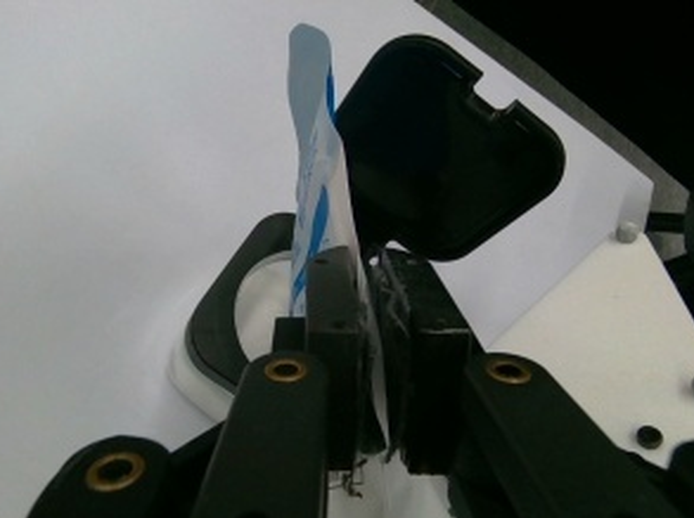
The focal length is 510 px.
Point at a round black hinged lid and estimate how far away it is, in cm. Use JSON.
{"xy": [451, 143], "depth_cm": 17.3}
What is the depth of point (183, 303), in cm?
26.3
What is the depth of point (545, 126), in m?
0.160
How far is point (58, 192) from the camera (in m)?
0.259
